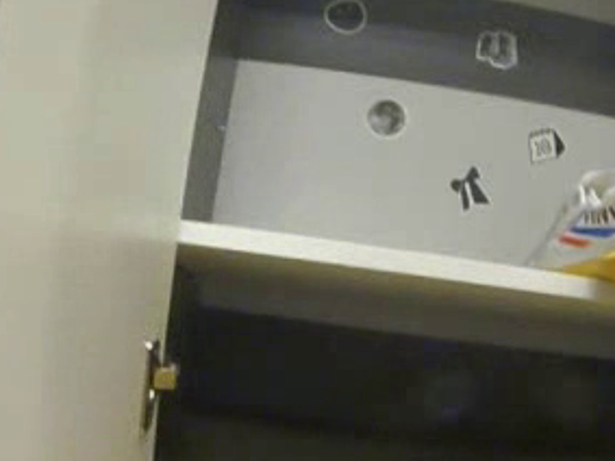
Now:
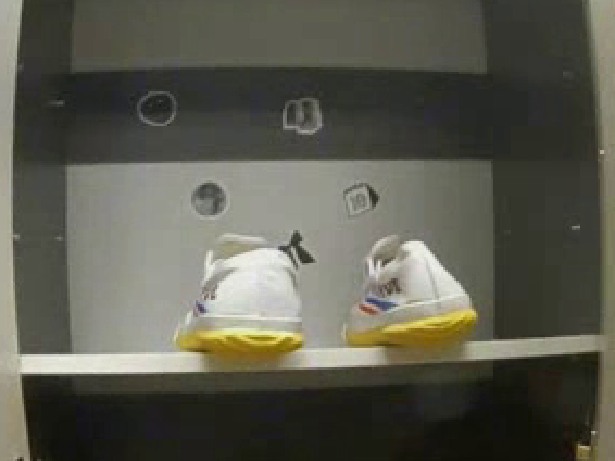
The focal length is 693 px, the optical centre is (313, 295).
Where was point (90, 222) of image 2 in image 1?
[254, 120]
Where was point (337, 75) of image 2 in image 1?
[537, 15]
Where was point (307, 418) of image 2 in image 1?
[456, 366]
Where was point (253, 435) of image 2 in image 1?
[389, 380]
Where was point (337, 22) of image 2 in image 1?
out of view
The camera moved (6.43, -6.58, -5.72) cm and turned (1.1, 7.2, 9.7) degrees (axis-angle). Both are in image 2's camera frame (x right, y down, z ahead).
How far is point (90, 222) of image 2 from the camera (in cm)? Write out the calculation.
In image 1: (254, 120)
Lens distortion: too large to triangulate
Depth ≈ 66.9 cm
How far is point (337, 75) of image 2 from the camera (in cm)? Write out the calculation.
In image 1: (537, 15)
Lens distortion: too large to triangulate
Depth ≈ 69.7 cm
